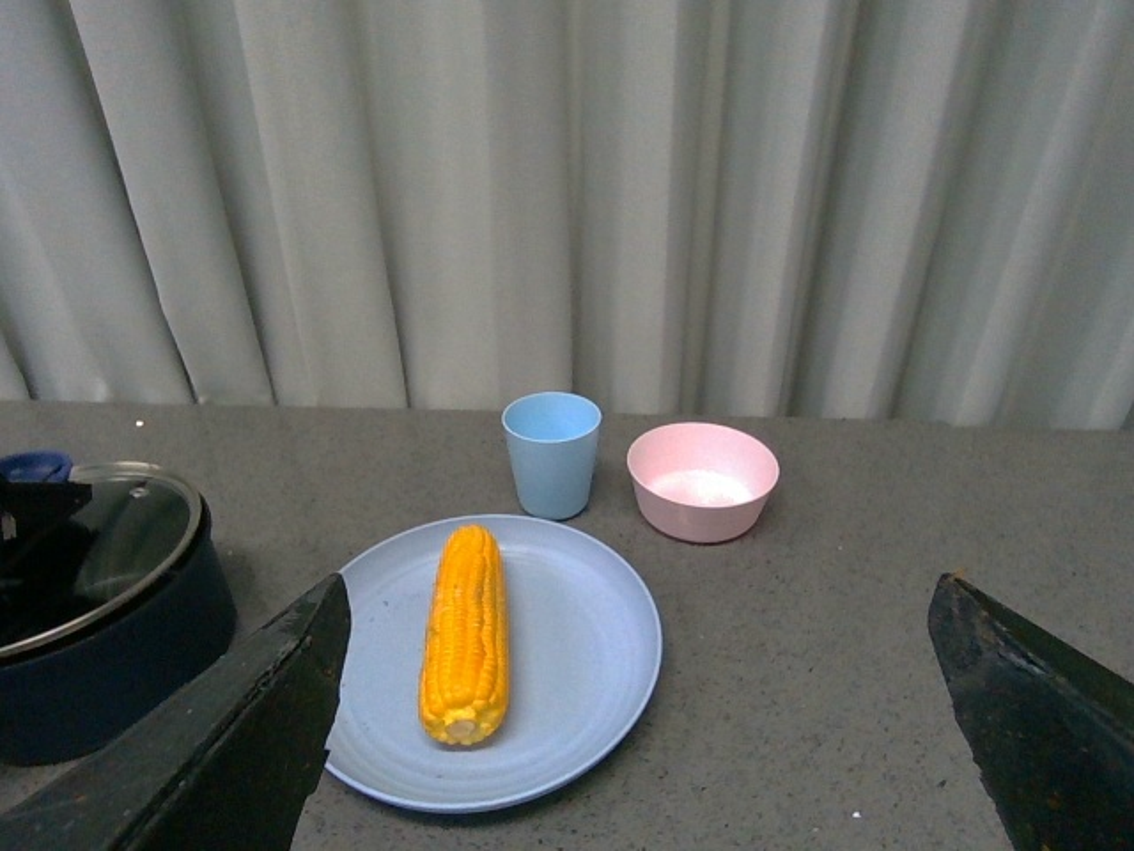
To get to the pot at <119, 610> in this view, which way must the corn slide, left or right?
left
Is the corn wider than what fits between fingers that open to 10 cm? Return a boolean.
false
